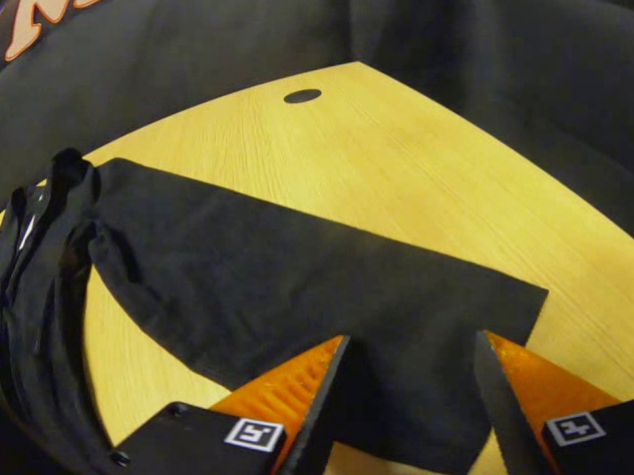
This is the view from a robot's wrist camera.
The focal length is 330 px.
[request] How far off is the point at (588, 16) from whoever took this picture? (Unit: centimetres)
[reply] 30
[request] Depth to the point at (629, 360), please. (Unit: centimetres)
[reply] 10
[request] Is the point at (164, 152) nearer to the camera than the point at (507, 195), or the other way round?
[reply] point at (507, 195)
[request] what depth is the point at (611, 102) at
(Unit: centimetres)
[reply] 38
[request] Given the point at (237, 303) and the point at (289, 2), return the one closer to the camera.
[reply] point at (237, 303)
